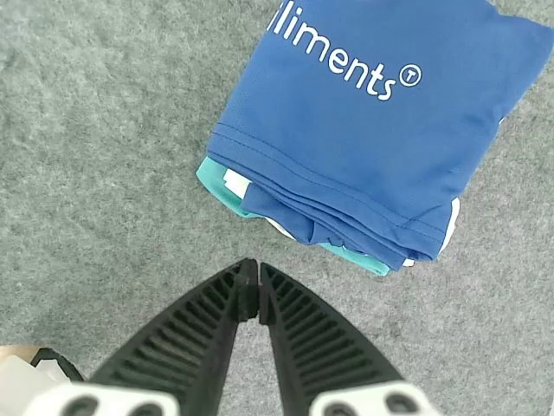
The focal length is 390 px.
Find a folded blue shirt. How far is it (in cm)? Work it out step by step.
Pixel: (372, 129)
Edge pixels: (254, 50), (478, 164)
Size in the image = √((478 − 254)² + (164 − 50)²) = 251 px
Actual size ≈ 14.6 cm
Distance from the camera = focal length × actual size / size in the image = 390 × 14.6 / 251 = 22.7 cm
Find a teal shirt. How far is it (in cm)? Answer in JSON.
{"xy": [226, 186], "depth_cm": 24.0}
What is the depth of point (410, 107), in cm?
23.1
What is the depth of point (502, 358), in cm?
37.1
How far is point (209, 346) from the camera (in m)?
0.093
